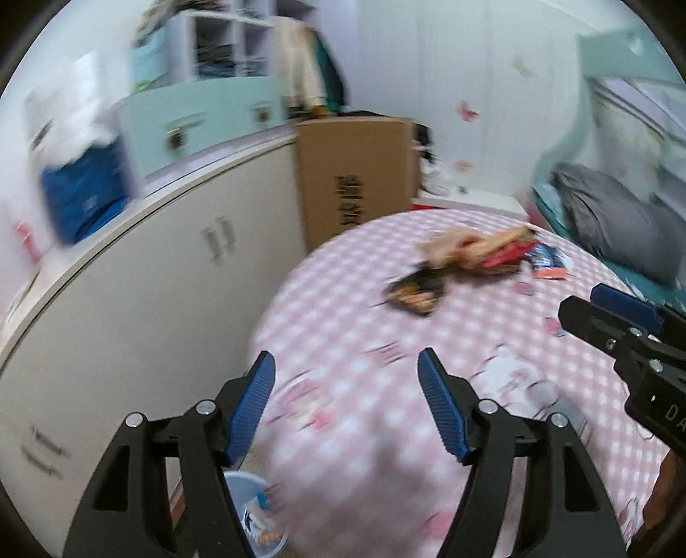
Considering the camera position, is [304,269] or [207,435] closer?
[207,435]

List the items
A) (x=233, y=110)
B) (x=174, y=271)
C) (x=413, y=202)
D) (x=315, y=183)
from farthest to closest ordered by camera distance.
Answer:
(x=413, y=202) > (x=315, y=183) > (x=233, y=110) > (x=174, y=271)

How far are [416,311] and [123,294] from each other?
0.576m

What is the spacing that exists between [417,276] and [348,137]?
807mm

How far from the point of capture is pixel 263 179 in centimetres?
84.3

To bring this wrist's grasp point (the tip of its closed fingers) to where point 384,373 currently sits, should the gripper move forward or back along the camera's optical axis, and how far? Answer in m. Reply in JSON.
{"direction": "forward", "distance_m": 0.078}

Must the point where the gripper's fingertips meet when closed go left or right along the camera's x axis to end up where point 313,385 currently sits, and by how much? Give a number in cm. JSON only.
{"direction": "left", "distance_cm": 2.5}

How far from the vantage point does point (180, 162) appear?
0.595 meters

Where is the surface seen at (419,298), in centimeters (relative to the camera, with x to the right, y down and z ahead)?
(7.2, 1.2, 24.9)

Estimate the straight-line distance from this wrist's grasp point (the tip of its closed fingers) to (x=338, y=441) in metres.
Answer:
0.082

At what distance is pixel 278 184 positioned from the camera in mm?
936

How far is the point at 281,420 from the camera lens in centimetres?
17.8

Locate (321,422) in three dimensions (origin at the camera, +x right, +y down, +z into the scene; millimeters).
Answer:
(-17, 101, 177)

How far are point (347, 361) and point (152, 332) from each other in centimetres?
55.8

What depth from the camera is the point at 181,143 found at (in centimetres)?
55.6

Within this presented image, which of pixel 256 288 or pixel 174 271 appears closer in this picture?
pixel 174 271

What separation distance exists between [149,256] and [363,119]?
820 mm

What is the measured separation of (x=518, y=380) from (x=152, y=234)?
0.693 meters

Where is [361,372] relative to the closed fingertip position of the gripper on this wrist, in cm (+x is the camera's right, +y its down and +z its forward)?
(1.4, 3.6, 7.9)

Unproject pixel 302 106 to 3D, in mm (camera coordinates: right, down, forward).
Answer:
(-193, -829, 1004)

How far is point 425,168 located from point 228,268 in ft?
3.701

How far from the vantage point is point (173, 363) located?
0.587m

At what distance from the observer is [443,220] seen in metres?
0.418

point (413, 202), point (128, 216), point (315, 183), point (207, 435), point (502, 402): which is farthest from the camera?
point (413, 202)

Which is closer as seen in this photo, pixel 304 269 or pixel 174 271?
pixel 304 269

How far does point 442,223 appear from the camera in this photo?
0.410 m

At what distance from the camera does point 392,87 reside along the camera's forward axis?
3.996ft
